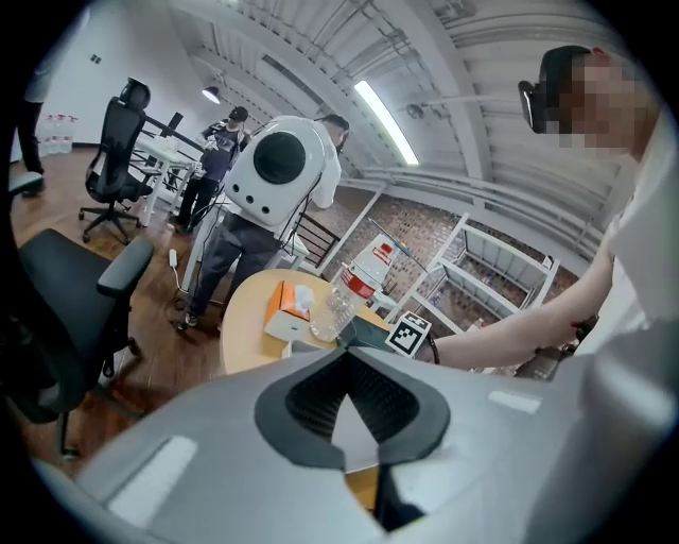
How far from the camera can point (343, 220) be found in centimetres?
363.6

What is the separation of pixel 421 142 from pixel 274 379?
2974mm

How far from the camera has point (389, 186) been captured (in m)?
3.178

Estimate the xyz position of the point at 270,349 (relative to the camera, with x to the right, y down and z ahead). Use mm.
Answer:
(-154, 171, 305)

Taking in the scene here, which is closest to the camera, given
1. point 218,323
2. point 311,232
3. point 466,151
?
point 218,323

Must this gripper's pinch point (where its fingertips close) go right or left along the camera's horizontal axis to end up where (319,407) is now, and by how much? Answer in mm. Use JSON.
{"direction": "left", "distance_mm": 20}

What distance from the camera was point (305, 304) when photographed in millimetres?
386

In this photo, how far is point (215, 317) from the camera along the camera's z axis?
103.6cm

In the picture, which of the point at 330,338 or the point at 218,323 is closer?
the point at 330,338

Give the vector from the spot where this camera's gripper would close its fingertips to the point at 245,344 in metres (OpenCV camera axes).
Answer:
(-0.198, 0.096, 0.162)

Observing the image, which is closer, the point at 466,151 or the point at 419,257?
the point at 466,151

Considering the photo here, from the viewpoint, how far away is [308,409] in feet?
0.214

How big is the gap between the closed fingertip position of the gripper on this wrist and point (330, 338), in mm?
387

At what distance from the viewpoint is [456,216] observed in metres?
2.022

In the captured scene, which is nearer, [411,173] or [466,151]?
[466,151]

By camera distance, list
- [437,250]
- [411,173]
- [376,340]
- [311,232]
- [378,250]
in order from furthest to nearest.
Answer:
[311,232] > [411,173] > [437,250] > [376,340] > [378,250]

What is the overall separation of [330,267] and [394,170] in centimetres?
233.4

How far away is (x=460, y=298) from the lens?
1608mm

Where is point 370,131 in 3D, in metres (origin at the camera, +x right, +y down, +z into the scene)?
(0.536, -2.564, 2.401)

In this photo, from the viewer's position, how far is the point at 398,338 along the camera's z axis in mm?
301

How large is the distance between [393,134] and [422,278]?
5.692ft

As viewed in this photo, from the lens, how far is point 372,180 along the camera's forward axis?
137.01 inches

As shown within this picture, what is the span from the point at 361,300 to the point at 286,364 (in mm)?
365

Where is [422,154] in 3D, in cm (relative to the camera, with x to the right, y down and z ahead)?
(131.6, -186.9, 211.3)

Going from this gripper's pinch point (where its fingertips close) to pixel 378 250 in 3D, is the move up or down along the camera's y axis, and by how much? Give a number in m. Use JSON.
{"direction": "up", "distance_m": 0.106}

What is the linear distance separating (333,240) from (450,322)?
2719mm

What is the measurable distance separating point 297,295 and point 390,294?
82.94 inches
